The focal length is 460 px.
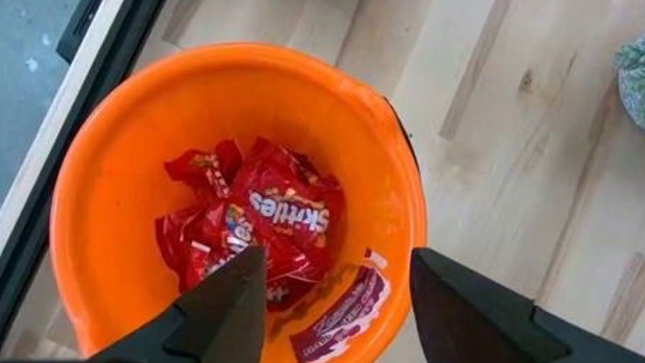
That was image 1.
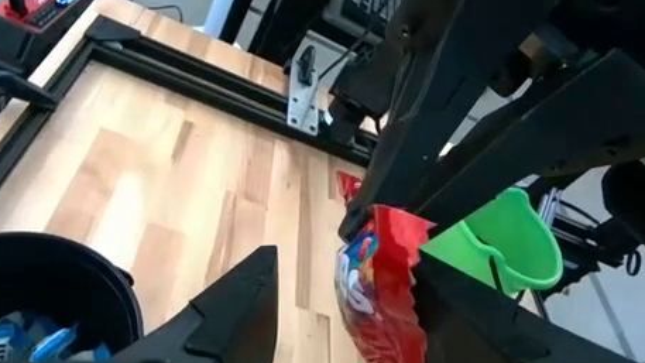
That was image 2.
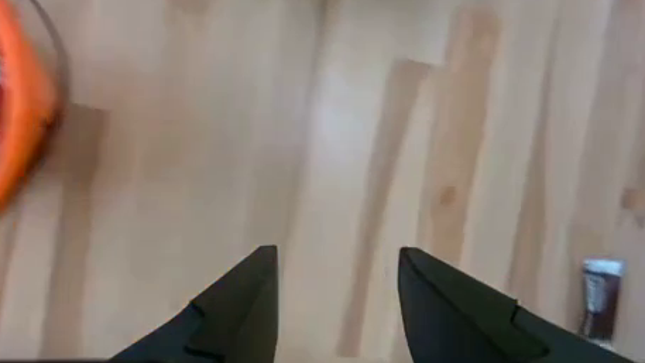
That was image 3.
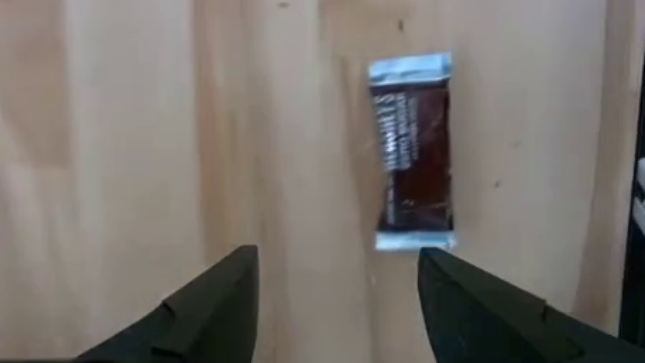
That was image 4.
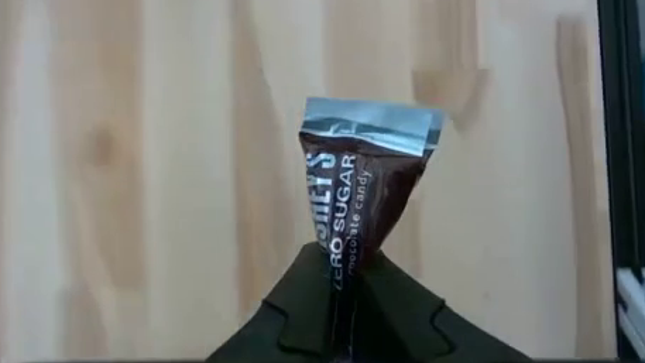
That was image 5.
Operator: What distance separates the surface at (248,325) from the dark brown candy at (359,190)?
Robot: 0.036 meters
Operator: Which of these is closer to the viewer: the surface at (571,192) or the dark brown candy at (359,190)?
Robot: the dark brown candy at (359,190)
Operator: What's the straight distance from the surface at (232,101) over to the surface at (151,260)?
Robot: 0.085 meters
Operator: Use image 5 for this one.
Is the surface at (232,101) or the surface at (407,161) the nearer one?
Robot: the surface at (407,161)
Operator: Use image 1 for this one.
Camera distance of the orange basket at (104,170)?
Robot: 0.212 meters
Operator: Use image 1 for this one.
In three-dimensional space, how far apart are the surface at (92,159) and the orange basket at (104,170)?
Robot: 0.012 meters
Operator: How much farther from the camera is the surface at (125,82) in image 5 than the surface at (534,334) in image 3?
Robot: 0.148 meters
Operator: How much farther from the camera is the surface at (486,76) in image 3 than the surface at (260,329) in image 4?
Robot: 0.185 meters
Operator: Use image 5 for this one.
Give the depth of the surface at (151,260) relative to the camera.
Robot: 0.213 meters
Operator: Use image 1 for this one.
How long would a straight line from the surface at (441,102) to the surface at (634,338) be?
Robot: 0.235 meters
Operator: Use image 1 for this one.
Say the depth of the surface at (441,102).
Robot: 0.354 meters
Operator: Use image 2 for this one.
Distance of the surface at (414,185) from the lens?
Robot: 0.118 meters
